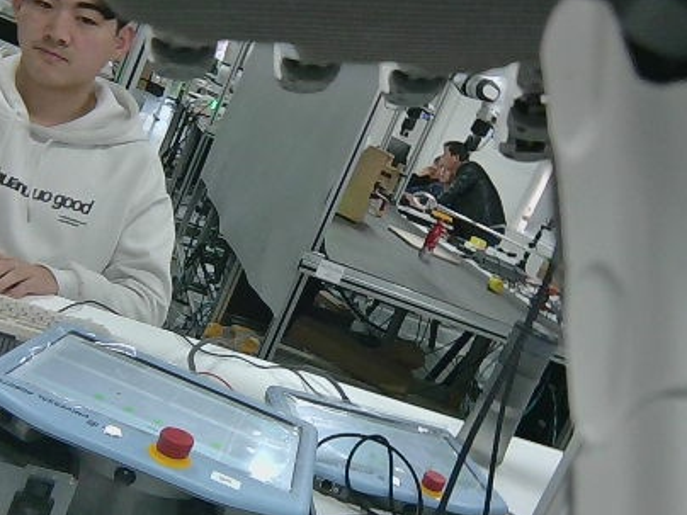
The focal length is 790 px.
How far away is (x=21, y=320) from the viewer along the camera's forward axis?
0.940m

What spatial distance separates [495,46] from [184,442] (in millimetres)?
570

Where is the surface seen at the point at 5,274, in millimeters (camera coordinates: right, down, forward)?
(-454, 23, 1058)

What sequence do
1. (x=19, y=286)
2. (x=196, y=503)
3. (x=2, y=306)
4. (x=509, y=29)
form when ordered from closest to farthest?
(x=509, y=29)
(x=196, y=503)
(x=2, y=306)
(x=19, y=286)

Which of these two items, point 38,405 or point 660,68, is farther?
point 38,405

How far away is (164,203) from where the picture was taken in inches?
55.94

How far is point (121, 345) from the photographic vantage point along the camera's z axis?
2.691 feet

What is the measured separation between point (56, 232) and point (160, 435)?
77.0 cm

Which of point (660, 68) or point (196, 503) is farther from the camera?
point (196, 503)

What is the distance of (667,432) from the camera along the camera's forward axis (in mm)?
76

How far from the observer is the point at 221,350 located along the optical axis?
1.165 meters

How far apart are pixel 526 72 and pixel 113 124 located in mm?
1307

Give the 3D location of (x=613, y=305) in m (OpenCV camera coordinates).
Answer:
(0.028, 0.005, 0.081)

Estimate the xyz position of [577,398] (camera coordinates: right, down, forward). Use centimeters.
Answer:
(2.6, 1.5, 8.6)

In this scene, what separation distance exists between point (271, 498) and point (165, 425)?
11.5cm

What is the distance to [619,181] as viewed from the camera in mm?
81

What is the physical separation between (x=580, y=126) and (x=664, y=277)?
0.019m

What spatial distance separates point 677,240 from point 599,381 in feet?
0.055

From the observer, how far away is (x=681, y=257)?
0.253 feet

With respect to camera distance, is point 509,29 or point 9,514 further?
point 9,514

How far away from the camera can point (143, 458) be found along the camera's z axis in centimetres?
61.7

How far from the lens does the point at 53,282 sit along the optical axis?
1148 millimetres

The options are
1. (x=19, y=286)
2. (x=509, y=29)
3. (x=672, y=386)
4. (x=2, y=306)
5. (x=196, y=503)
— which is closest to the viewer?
(x=672, y=386)
